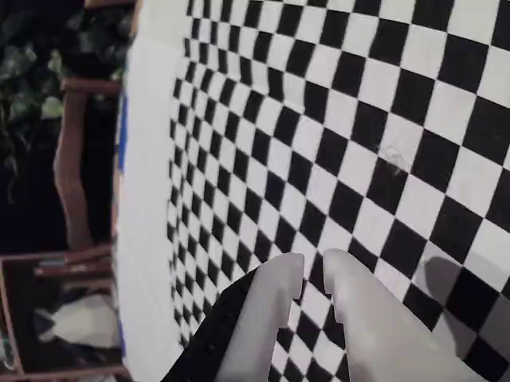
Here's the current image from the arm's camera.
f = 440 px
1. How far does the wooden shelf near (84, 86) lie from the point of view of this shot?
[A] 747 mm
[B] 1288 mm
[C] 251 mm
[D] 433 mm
A
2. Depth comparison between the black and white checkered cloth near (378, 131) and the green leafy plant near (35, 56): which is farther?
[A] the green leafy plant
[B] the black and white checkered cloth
A
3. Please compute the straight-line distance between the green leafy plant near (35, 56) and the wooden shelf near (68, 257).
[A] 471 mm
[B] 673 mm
A
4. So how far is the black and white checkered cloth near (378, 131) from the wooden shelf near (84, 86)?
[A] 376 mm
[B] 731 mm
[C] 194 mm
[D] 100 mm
B
